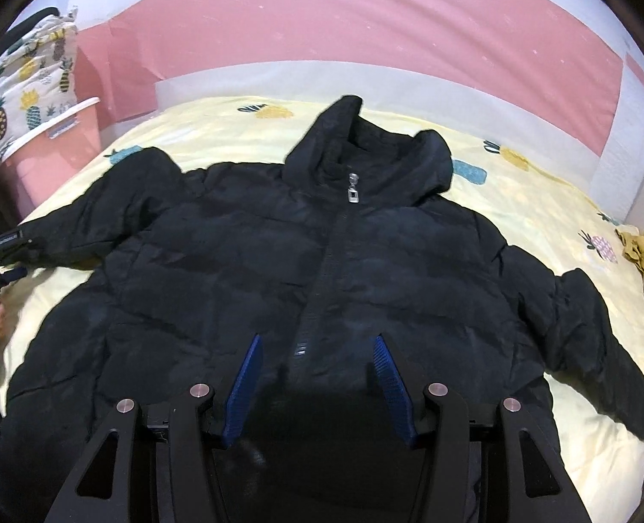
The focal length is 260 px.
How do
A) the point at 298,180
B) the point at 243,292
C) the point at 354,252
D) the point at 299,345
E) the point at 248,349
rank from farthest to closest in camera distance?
the point at 298,180 > the point at 354,252 > the point at 243,292 > the point at 299,345 > the point at 248,349

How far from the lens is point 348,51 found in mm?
592

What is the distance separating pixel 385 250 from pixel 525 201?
1.574ft

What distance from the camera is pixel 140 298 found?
0.186 metres

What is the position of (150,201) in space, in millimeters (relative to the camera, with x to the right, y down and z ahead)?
(-196, -72, 251)

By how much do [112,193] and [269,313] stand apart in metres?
0.254

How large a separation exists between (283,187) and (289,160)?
0.070 meters

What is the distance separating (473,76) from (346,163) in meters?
0.590

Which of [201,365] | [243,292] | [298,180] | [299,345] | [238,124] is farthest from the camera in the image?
[238,124]

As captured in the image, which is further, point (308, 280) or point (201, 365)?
point (308, 280)

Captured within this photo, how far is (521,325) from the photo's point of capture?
20.1 cm

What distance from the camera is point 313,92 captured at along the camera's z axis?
0.709 meters

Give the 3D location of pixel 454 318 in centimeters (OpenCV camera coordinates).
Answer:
(11.1, 4.6, 19.6)

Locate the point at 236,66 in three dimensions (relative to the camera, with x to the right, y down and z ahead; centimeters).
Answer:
(-28.3, -67.0, 67.9)

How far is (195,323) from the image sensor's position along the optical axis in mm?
179

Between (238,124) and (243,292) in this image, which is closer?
(243,292)

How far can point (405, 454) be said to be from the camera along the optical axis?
122 mm

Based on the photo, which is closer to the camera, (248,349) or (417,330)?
(248,349)

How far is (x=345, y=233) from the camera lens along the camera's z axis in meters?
0.272

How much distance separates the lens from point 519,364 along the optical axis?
171mm

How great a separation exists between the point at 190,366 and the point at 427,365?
0.552 feet

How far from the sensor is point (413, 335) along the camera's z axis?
0.615 ft

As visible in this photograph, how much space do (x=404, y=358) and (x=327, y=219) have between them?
213mm
